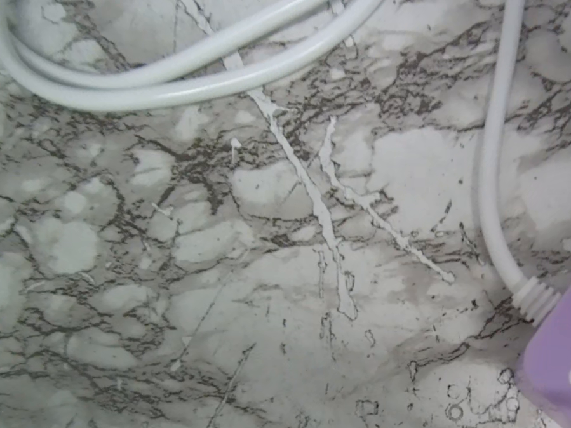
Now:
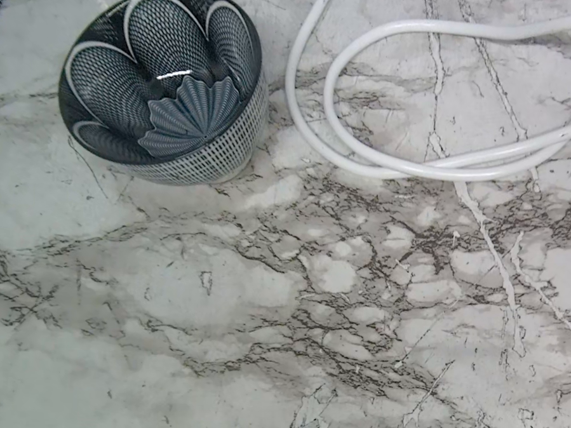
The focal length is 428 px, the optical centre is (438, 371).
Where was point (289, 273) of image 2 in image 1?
[6, 256]
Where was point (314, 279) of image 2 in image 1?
[41, 259]
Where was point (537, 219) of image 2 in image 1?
[355, 92]
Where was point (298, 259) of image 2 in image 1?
[14, 232]
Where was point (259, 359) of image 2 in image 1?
out of view
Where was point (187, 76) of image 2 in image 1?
out of view
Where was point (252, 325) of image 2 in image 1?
out of view
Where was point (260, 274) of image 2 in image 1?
out of view
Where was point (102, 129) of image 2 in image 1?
out of view
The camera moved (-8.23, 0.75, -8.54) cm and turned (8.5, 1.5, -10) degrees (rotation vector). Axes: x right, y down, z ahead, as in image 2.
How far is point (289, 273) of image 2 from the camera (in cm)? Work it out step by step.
Match in image 1: (6, 256)
Lens distortion: small, but non-square pixels can throw off triangulation
Estimated depth ≈ 26.3 cm
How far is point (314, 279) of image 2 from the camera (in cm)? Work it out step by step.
Match in image 1: (41, 259)
Lens distortion: small, but non-square pixels can throw off triangulation
Estimated depth ≈ 26.1 cm
